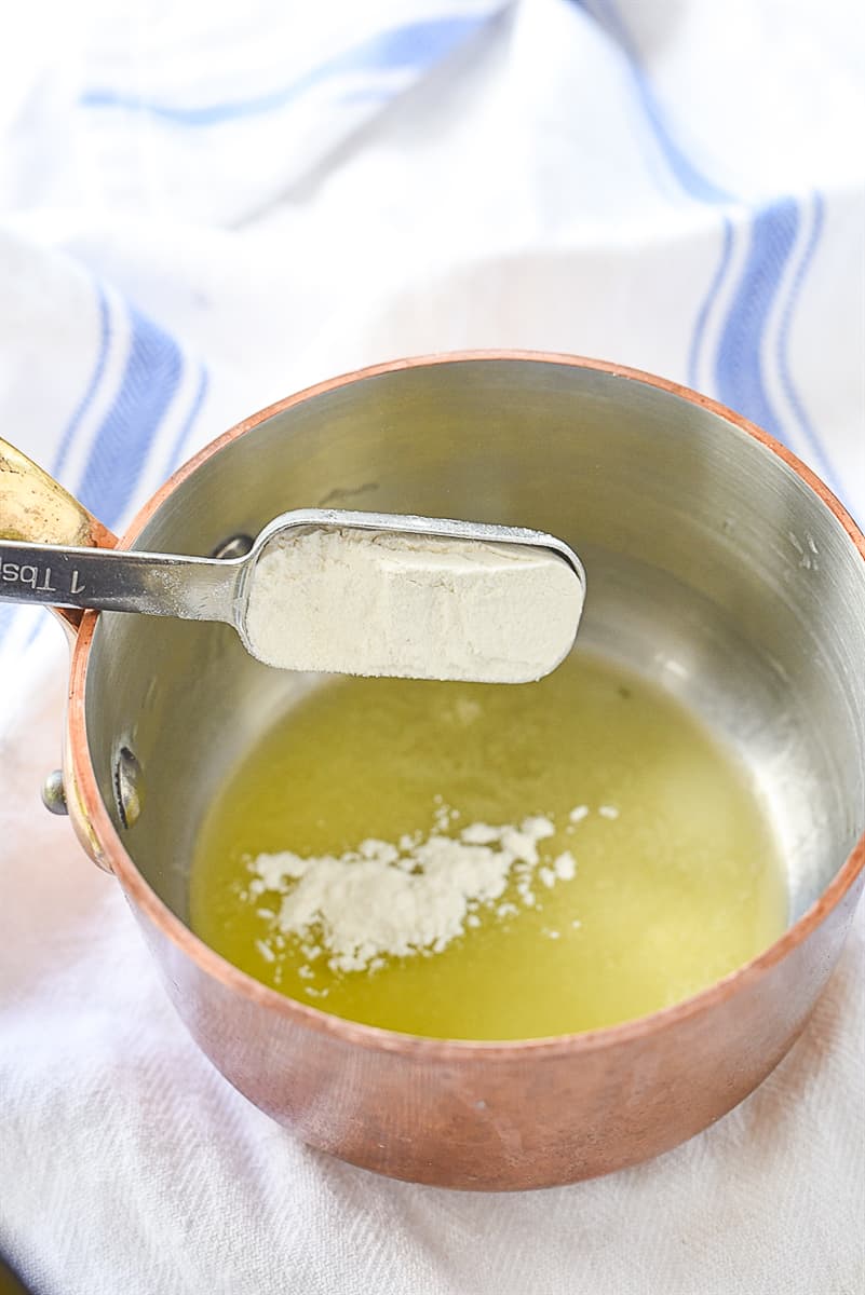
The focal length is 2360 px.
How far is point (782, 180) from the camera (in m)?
0.532
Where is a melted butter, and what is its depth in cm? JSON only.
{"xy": [496, 772], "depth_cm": 47.8}
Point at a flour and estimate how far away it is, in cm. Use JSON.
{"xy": [407, 889], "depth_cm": 45.5}
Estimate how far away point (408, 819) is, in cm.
46.9
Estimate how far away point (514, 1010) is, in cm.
43.9
